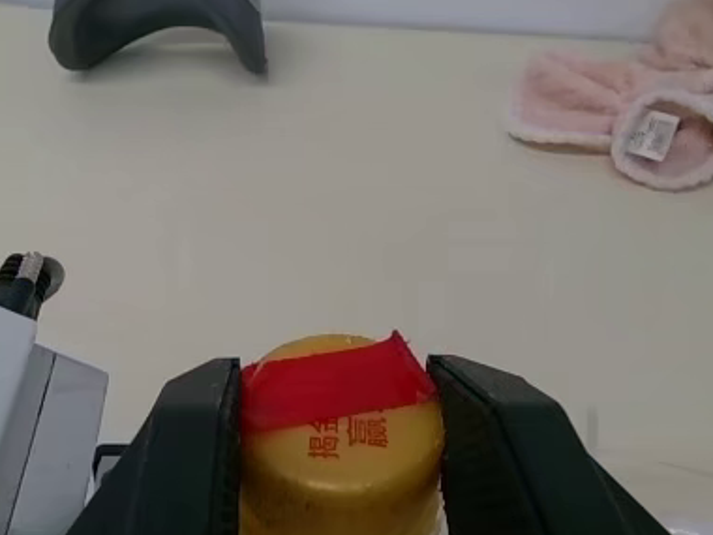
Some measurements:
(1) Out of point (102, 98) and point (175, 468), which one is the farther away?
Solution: point (102, 98)
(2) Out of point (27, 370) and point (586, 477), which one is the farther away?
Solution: point (27, 370)
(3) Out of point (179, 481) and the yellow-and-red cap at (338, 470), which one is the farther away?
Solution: the yellow-and-red cap at (338, 470)
